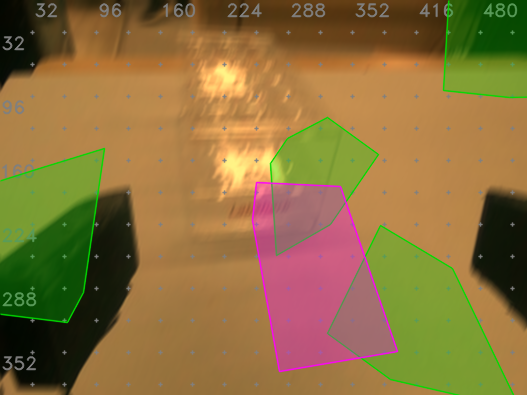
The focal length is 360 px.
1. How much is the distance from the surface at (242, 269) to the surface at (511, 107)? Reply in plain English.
Around 40.0 cm, point to point.
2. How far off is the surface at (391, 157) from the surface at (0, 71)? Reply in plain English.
~126.9 cm
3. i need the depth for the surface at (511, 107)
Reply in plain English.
Around 41.6 cm.
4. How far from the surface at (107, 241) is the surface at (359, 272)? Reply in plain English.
Looks like 16.3 cm.
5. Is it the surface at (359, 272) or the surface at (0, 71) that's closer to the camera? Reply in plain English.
The surface at (359, 272).
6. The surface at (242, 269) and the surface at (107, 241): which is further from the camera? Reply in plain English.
Farther: the surface at (242, 269)
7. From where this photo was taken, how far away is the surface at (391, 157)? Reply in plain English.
Roughly 30.8 cm from the viewpoint.
